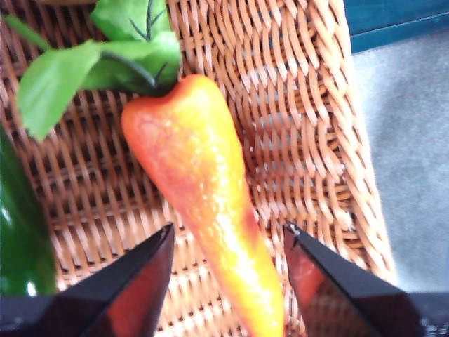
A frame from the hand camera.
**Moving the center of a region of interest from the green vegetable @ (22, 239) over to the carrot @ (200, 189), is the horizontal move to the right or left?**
right

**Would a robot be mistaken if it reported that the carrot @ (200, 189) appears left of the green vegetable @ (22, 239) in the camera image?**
yes

